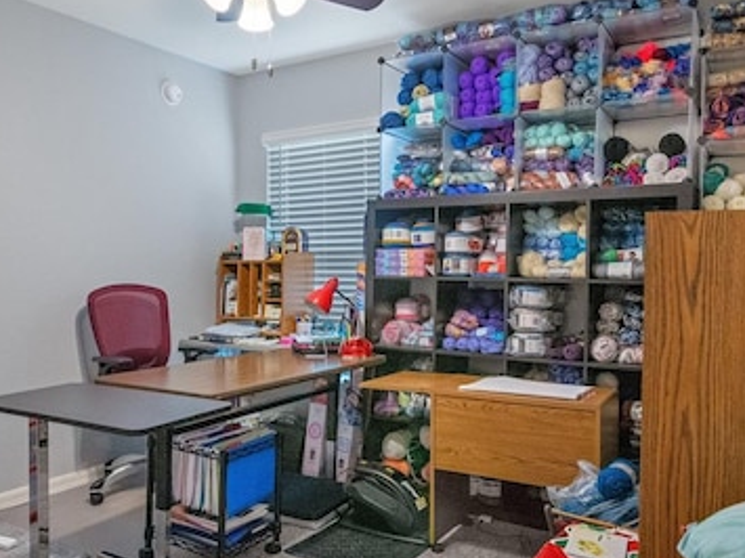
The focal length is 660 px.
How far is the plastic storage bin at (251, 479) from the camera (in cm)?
284.6
